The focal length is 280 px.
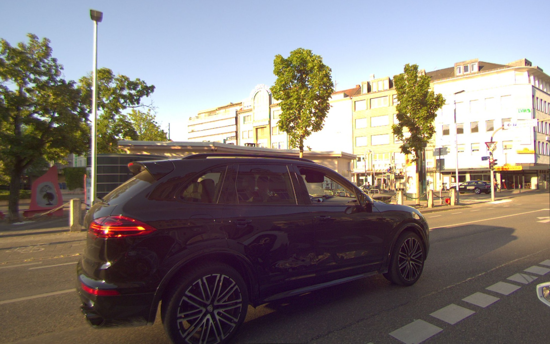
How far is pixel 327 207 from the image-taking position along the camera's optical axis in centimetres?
336

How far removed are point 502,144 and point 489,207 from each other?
32.9 metres

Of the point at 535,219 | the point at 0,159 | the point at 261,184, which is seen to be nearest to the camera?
the point at 261,184

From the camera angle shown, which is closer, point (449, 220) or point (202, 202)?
point (202, 202)

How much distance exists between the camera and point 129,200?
223cm

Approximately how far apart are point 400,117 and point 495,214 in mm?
7405

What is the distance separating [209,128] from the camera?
2779 inches

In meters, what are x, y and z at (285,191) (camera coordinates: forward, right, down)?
(4.84, 0.14, 0.30)

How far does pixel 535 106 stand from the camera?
41416mm

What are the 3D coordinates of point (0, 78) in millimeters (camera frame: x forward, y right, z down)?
(13048, -12814, -4233)

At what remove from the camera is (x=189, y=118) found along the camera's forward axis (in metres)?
74.7

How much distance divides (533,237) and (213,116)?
2693 inches

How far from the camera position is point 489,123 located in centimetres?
4445

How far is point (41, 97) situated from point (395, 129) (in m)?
18.8

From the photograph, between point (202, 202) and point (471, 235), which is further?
point (471, 235)

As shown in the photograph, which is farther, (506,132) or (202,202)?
(506,132)

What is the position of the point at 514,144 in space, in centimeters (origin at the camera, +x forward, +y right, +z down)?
(3911, 3292, -392)

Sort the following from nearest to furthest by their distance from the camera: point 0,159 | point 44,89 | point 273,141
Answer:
point 44,89
point 0,159
point 273,141

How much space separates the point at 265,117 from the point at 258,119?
1899mm

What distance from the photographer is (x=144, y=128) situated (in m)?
31.6

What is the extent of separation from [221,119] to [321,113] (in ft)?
194

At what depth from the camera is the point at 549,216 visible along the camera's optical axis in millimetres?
10551

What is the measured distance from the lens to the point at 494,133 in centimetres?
4024
